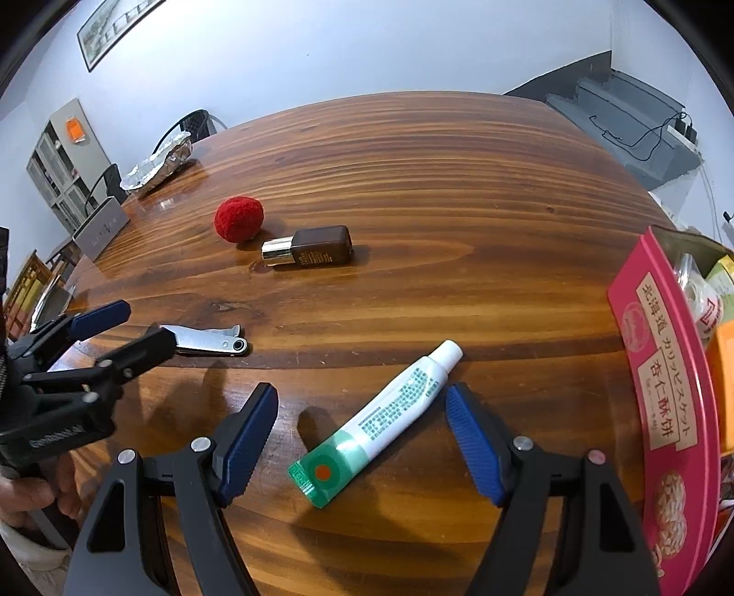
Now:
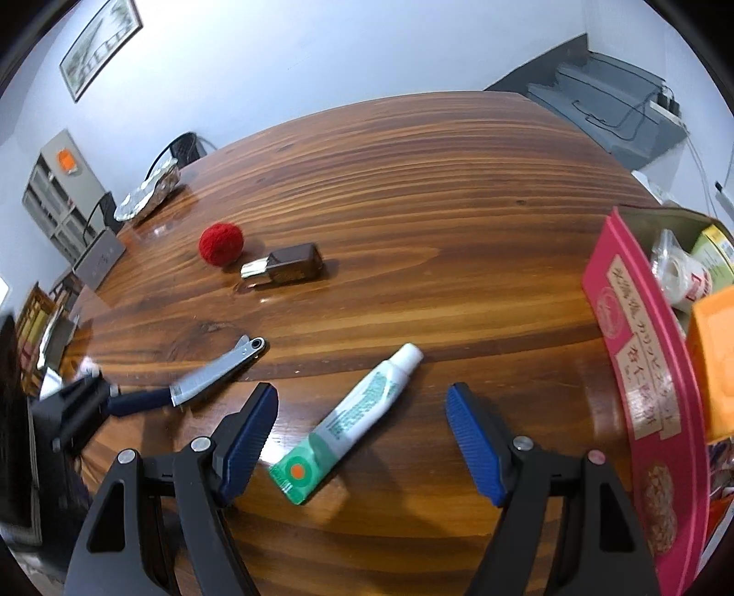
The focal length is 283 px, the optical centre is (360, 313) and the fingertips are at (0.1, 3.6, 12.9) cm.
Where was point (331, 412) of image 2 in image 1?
[364, 409]
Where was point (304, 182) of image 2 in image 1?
[329, 165]
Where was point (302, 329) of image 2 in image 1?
[329, 317]
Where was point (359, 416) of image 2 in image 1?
[397, 415]
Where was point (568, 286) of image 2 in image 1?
[595, 298]
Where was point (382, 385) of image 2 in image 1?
[421, 383]
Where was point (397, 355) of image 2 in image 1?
[438, 352]
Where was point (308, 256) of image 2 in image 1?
[339, 239]
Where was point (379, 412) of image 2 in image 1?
[417, 411]
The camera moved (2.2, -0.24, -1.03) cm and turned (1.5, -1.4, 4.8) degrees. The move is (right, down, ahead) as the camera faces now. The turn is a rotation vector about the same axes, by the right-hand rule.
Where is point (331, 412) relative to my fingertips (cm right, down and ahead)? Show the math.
In image 1: (364, 409)
Lens distortion: small
Without the rotation = (364, 409) rotated by (-1.5, 1.4, -4.8) degrees = (379, 416)
Disparity in x = 379 - 331 = 48 px
Pixels from centre = 379 - 360 = 19 px
Depth = (focal length · move right - pixels from centre · move ahead) / disparity = (283 · 2.2 - 19 · (-1.03)) / 48 = (622.6 - (-19.57)) / 48 = 642.17 / 48 = 13.4 cm
Right of the camera ≈ -1.4 cm
Down from the camera ≈ 5.0 cm
From the fingertips = (right, down, depth) - fingertips = (-1.4, 5.0, 13.4) - (0.1, 3.6, 12.9) = (-1.5, 1.4, 0.5) cm
Is that point where the fingertips would close? maybe
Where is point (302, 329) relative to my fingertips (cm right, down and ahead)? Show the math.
In image 1: (329, 317)
Lens distortion: small
Without the rotation = (329, 317) rotated by (-1.5, 1.4, -4.8) degrees = (337, 327)
Disparity in x = 337 - 302 = 35 px
Pixels from centre = 337 - 360 = -23 px
Depth = (focal length · move right - pixels from centre · move ahead) / disparity = (283 · 2.2 - (-23) · (-1.03)) / 35 = (622.6 - 23.69) / 35 = 598.91 / 35 = 17.1 cm
Right of the camera = (x - centre x) · depth / focal length = (302 - 360) · 17.1 / 283 = -3.5 cm
Down from the camera = (y - centre y) · depth / focal length = (329 - 313) · 17.1 / 283 = 1.0 cm
From the fingertips = (right, down, depth) - fingertips = (-3.5, 1.0, 17.1) - (0.1, 3.6, 12.9) = (-3.6, -2.6, 4.2) cm
Is that point where the fingertips would close? no
